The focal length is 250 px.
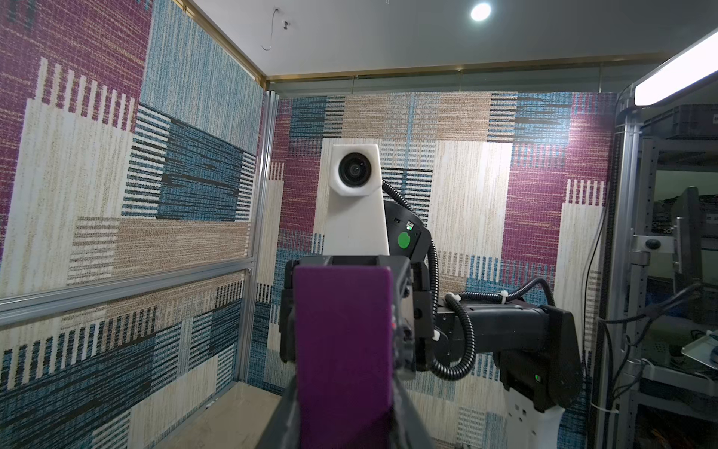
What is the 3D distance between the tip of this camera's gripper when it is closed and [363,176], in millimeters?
113

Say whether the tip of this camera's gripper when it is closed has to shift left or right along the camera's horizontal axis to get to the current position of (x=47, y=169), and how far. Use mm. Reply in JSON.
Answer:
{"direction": "left", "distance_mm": 460}

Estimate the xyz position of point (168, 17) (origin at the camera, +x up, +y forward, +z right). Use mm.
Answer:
(397, 537, -377)

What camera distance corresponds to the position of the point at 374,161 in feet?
0.565

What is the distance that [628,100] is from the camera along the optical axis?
607mm

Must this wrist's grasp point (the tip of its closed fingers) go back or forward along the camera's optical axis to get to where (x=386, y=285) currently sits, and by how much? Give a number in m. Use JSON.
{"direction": "back", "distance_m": 0.020}

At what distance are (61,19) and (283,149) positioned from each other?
0.549 m

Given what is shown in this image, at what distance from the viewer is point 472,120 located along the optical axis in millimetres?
717

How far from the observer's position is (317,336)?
7.5 centimetres

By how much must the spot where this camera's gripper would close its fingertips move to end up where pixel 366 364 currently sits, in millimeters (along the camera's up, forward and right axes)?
(10, -20, 7)

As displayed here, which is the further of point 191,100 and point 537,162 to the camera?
point 537,162

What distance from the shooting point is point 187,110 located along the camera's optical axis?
0.604 meters

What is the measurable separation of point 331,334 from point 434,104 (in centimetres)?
79.8

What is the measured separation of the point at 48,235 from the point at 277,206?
541 millimetres

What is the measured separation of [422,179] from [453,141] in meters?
0.135

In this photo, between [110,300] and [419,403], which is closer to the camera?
[110,300]

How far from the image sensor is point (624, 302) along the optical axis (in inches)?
23.58

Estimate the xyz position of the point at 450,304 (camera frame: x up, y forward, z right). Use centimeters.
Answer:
(-10.1, 30.7, 12.9)

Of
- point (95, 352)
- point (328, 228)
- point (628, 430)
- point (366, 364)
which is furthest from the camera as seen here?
point (628, 430)

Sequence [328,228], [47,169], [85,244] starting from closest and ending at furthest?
[328,228] < [47,169] < [85,244]

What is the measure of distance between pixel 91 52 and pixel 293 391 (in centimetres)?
61.6

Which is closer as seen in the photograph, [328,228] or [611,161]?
[328,228]

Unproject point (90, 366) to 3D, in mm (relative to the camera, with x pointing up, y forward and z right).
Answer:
(-269, 480, -486)

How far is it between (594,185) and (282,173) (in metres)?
0.894

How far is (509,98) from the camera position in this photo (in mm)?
697

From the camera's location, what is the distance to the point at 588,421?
2.099 ft

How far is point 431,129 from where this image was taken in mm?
744
